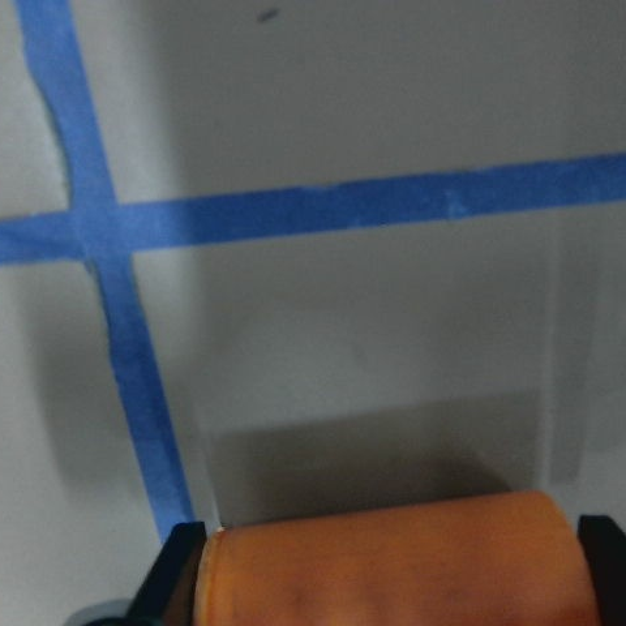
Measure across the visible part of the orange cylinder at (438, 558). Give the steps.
Real span ≈ 8.1 cm
Edge pixels: (202, 558), (583, 558)
Span in the image = 583 − 202 = 381 px
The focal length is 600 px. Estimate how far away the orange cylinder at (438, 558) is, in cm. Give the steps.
Distance = focal length × real span / span in the image = 600 × 8.1 / 381 = 12.8 cm
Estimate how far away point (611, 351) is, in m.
0.142
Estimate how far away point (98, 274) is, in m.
0.125
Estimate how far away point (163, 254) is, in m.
0.125
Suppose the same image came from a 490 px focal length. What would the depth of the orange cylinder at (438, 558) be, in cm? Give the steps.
Distance = focal length × real span / span in the image = 490 × 8.1 / 381 = 10.4 cm
